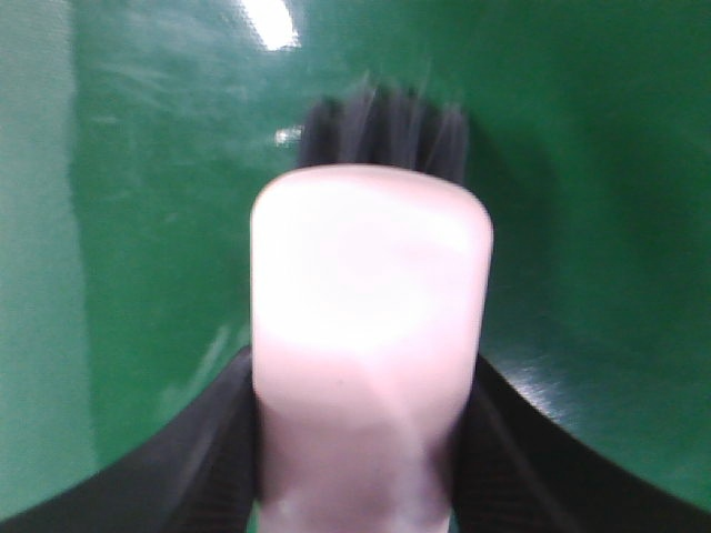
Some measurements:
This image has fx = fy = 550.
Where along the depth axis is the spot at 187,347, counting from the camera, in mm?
168 millimeters from the camera.
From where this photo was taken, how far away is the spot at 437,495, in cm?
10.6 centimeters or so.
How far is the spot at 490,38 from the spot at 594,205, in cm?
4.8 centimeters or so.
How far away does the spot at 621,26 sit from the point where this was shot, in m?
About 0.121 meters.
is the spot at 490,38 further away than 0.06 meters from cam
yes
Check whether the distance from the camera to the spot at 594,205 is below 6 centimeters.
no
